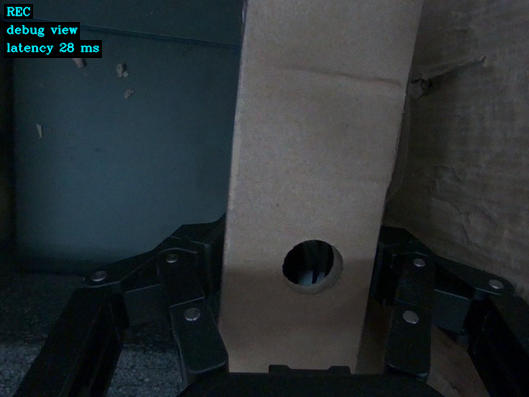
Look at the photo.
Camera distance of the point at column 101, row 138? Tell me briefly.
Around 26.2 cm.

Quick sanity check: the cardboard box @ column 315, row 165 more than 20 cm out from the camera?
No

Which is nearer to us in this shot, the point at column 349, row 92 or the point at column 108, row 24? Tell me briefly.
The point at column 349, row 92 is closer to the camera.

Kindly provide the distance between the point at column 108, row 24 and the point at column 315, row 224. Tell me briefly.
I'd say 21.2 cm.

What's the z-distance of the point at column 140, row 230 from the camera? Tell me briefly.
Its depth is about 27.8 cm.

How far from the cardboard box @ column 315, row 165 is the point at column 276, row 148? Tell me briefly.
They're about 1.4 cm apart.

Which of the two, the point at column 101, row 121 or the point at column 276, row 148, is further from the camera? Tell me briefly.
The more distant is the point at column 101, row 121.

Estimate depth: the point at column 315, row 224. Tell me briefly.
About 12.0 cm.

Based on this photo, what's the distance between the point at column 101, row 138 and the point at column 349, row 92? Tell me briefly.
I get 20.8 cm.

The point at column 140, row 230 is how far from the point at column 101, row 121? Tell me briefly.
The distance is about 8.4 cm.

